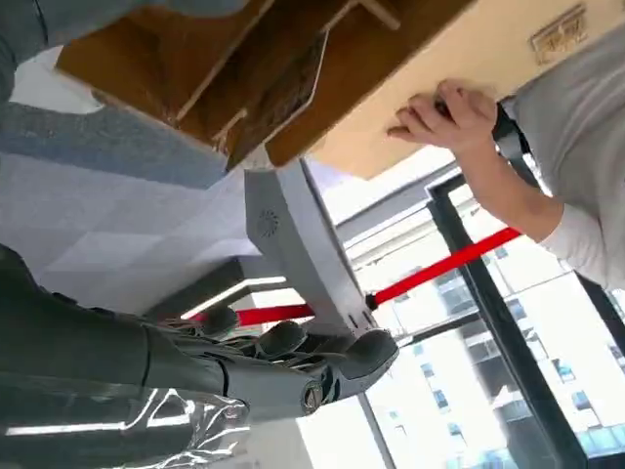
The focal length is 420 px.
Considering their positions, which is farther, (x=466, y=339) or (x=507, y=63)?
(x=466, y=339)

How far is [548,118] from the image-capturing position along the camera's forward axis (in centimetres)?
88.1

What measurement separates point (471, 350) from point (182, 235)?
2.56 metres

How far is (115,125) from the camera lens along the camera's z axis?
4.824 feet

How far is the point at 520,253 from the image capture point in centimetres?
335.6

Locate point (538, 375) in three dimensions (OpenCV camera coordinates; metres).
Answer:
(1.631, 1.025, 3.155)

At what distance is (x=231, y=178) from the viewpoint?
218.1cm

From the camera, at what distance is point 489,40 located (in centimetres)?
47.9

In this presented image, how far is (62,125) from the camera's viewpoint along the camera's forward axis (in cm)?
136.5

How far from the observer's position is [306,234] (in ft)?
4.72

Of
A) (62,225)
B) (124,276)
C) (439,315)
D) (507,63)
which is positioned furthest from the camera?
(439,315)

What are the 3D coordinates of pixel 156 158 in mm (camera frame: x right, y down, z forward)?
(-666, -323, 1760)

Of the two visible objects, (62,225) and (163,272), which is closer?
(62,225)

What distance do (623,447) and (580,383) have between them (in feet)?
1.42

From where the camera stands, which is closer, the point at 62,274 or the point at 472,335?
the point at 62,274

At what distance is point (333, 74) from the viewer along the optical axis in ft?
0.69

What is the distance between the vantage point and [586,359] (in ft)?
10.06

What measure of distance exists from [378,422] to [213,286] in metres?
1.99

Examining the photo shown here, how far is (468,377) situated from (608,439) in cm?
97.3

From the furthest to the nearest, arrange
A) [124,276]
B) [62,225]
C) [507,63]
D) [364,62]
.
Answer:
[124,276]
[62,225]
[507,63]
[364,62]

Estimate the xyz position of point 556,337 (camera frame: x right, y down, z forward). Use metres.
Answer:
(1.761, 0.750, 3.170)

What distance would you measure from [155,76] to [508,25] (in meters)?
0.41

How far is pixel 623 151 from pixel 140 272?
2.80 metres
